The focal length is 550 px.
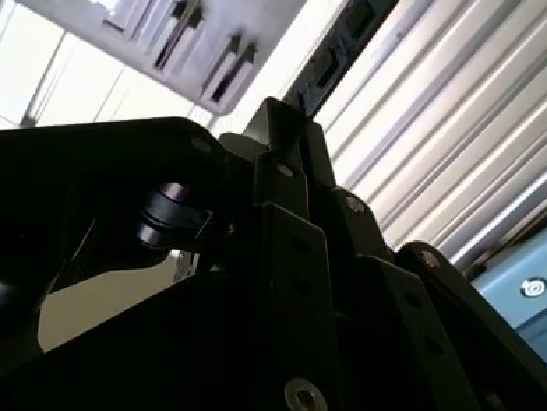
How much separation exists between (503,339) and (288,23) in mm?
240

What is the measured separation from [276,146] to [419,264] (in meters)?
0.04

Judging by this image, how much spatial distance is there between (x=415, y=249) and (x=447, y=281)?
1.0cm

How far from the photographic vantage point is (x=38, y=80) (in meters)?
0.33

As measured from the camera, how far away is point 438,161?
360 mm

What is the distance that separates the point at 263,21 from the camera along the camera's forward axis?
30.2 cm

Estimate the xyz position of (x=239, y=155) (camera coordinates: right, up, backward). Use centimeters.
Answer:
(-0.8, 1.1, -12.3)

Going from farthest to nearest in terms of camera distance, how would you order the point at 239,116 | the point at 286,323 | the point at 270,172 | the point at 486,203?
the point at 486,203 > the point at 239,116 > the point at 270,172 > the point at 286,323

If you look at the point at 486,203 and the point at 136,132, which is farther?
the point at 486,203

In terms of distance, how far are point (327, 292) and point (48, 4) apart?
27.7 centimetres

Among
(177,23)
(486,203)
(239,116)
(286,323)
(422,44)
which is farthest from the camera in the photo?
(486,203)

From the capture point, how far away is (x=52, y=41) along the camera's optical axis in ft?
1.03

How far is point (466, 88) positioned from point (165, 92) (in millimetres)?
183

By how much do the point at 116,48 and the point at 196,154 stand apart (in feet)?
0.76

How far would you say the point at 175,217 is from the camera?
10.5 cm

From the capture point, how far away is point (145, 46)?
12.06 inches

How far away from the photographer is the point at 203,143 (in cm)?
11.0

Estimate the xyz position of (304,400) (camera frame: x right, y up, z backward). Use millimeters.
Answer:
(4, -22, -66)

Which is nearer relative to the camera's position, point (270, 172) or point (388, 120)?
point (270, 172)

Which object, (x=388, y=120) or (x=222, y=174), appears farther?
(x=388, y=120)

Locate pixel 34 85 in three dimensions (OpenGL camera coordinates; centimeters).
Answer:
(-14.8, 7.4, -33.1)

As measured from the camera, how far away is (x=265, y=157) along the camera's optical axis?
0.12 meters

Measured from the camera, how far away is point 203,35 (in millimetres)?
305
